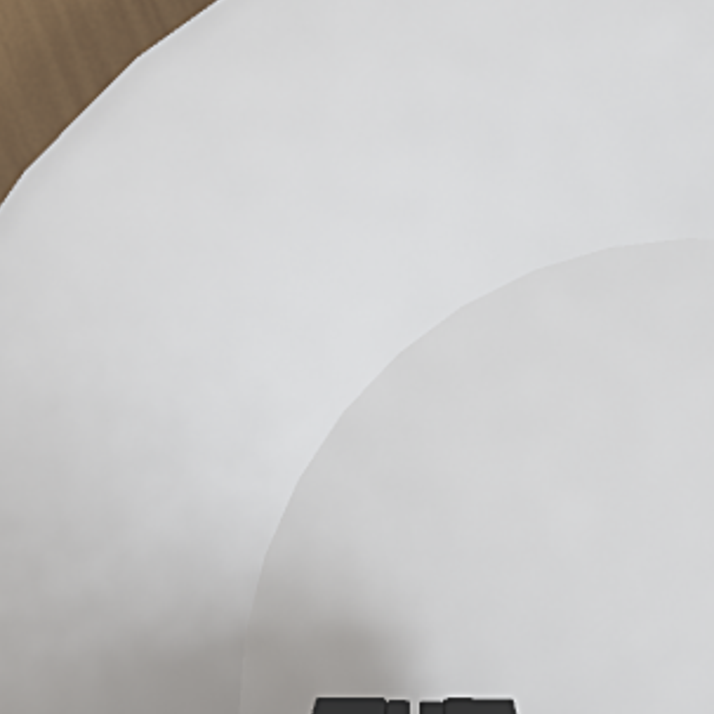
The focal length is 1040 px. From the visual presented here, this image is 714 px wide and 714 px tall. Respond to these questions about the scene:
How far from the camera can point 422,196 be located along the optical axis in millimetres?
115

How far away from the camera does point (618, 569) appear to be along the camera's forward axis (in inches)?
4.63

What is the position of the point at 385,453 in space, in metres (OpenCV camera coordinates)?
(0.003, 0.011, 0.120)

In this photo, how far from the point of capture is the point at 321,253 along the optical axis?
0.378 feet

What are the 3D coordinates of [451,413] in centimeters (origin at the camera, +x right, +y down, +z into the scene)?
(1.1, 0.6, 11.9)

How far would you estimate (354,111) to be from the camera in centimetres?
11.2

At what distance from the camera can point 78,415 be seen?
113 mm

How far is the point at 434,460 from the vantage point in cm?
11.9

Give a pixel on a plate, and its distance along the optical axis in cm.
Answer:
[517,427], 11.9 cm

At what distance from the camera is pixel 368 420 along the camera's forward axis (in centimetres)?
12.0

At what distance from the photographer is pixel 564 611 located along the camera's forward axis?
0.118 metres
